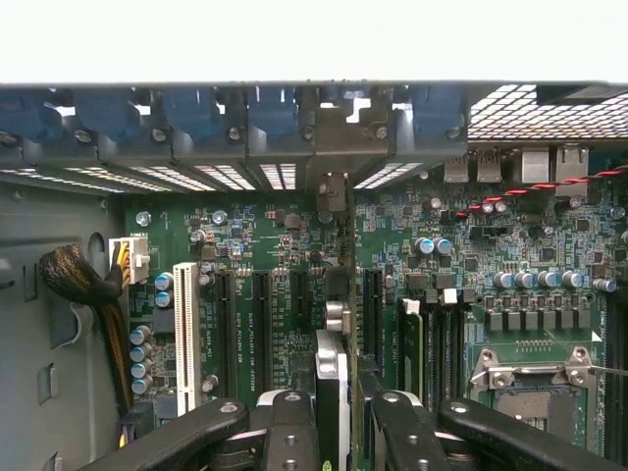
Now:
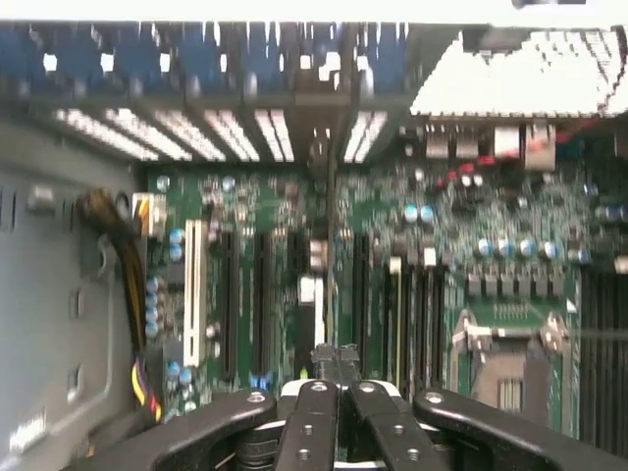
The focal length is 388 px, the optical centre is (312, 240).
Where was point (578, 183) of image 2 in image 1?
[604, 205]
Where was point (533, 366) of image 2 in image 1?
[557, 402]
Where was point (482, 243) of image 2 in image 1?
[503, 274]
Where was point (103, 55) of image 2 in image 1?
[60, 110]
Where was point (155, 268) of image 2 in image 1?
[139, 316]
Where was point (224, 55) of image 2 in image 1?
[222, 102]
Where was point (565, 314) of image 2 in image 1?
[590, 346]
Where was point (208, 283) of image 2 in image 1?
[201, 330]
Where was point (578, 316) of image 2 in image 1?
[603, 347]
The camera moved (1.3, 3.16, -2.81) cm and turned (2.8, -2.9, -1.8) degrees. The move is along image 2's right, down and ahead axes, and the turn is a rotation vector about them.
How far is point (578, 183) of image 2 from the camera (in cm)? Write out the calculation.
Same point in image 1: (604, 205)
Lens distortion: small
Without the rotation = (604, 205) rotated by (-2.8, 2.9, 1.8) degrees = (636, 233)
Disparity in x = 636 - 578 = 58 px
Pixels from centre = 636 - 312 = 324 px
Depth = (focal length × move right - pixels from centre × move ahead) / disparity = (388 × 1.3 - 324 × (-2.81)) / 58 = (504.4 - (-910.44)) / 58 = 1414.84 / 58 = 24.4 cm
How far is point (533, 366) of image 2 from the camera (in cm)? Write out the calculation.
Same point in image 1: (557, 402)
Lens distortion: small
Without the rotation = (557, 402) rotated by (-2.8, 2.9, 1.8) degrees = (586, 439)
Disparity in y = 439 - 366 = 73 px
Pixels from centre = 439 - 240 = 199 px
Depth = (focal length × move down - pixels from centre × move ahead) / disparity = (388 × 3.16 - 199 × (-2.81)) / 73 = (1226.08 - (-559.19)) / 73 = 1785.27 / 73 = 24.5 cm
